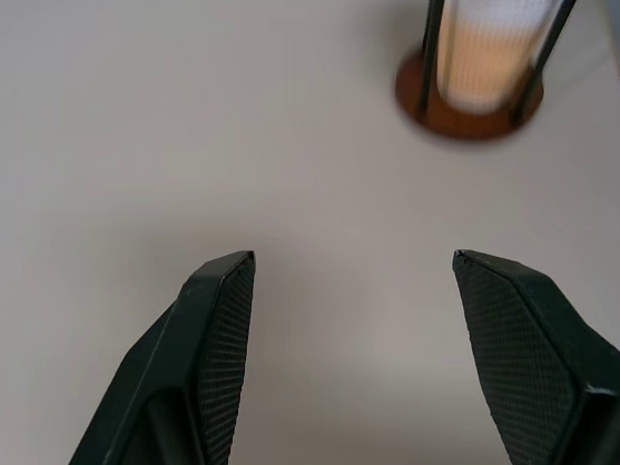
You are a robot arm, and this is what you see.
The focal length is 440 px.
Checking: how far is the holder seen at column 468, row 127 from my camera right now?
a. 0.168 metres b. 0.299 metres
b
I need to know which of the spot at column 500, row 22 and the spot at column 505, row 109 is farther from the camera.
a. the spot at column 500, row 22 b. the spot at column 505, row 109
b
If I'm looking through this camera, how far away is the spot at column 187, row 348?
a. 0.064 metres b. 0.134 metres
a
